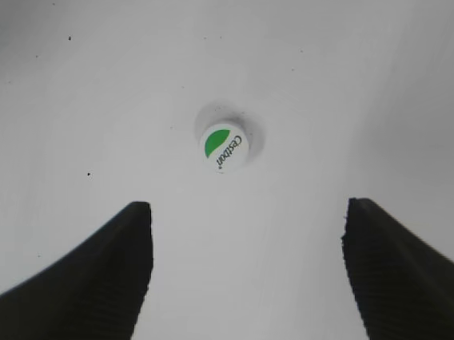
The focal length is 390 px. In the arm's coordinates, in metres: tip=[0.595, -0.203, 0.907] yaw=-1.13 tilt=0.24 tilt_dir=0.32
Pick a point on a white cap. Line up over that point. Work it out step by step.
White cap: pixel (224, 142)
Going straight down, the gripper lands at: (242, 152)
Offset right in the picture ≈ -0.011 m
Offset up in the picture ≈ 0.006 m
Picture right, in the arm's axes = (cos(yaw), sin(yaw)) = (cos(-1.13), sin(-1.13)) = (0.427, -0.904)
Picture up, in the arm's axes = (-sin(yaw), cos(yaw)) = (0.904, 0.427)
Move = offset right · picture right + offset up · picture up = -0.011 · (0.427, -0.904) + 0.006 · (0.904, 0.427) = (0.001, 0.013) m
Goal = tip + move = (0.595, -0.203) + (0.001, 0.013) = (0.596, -0.190) m
Length of the move = √(0.001² + 0.013²) = 0.013 m
Lined up before moving (within 0.02 m)? 0.013 < 0.02, so yes
